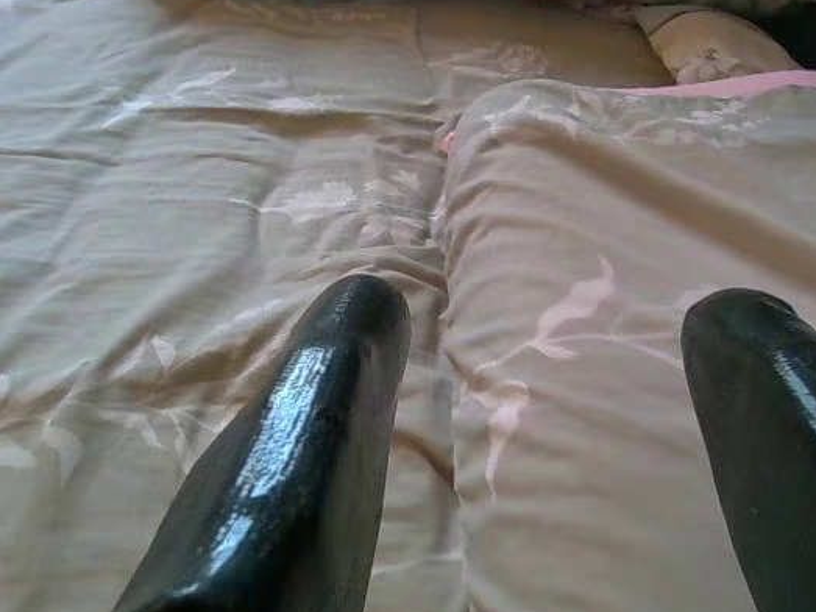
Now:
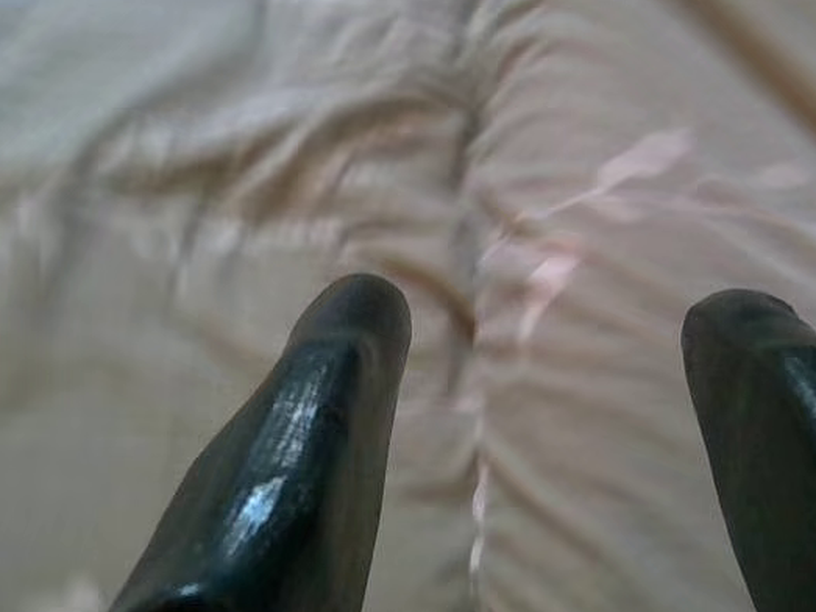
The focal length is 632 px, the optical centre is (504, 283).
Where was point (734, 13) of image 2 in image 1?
[644, 174]
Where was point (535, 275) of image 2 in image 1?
[495, 419]
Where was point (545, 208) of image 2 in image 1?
[497, 359]
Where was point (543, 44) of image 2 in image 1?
[489, 221]
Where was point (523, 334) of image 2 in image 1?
[490, 470]
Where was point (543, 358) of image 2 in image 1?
[507, 489]
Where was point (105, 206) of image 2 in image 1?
[120, 407]
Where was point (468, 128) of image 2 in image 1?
[439, 299]
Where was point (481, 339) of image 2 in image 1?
[459, 483]
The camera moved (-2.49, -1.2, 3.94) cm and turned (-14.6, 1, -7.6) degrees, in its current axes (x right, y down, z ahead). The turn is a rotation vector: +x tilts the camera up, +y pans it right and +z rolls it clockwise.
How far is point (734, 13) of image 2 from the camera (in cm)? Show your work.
Same point in image 1: (644, 174)
Lens distortion: small
Corrected for the turn = (644, 174) rotated by (14.6, -1, 7.6) degrees = (668, 19)
Disparity in x = 668 - 734 = -66 px
Pixels from centre = 668 - 504 = 164 px
Depth = (focal length * move right - pixels from centre * move ahead) / disparity = (632 * (-2.49) - 164 * 3.94) / (-66) = (-1573.68 - 646.16) / (-66) = -2219.84 / (-66) = 33.6 cm
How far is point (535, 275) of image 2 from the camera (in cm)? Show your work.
Same point in image 1: (495, 419)
Lens distortion: small
Corrected for the turn = (495, 419) rotated by (14.6, -1, 7.6) degrees = (477, 253)
Disparity in x = 477 - 535 = -58 px
Pixels from centre = 477 - 504 = -27 px
Depth = (focal length * move right - pixels from centre * move ahead) / disparity = (632 * (-2.49) - (-27) * 3.94) / (-58) = (-1573.68 - (-106.38)) / (-58) = -1467.3 / (-58) = 25.3 cm
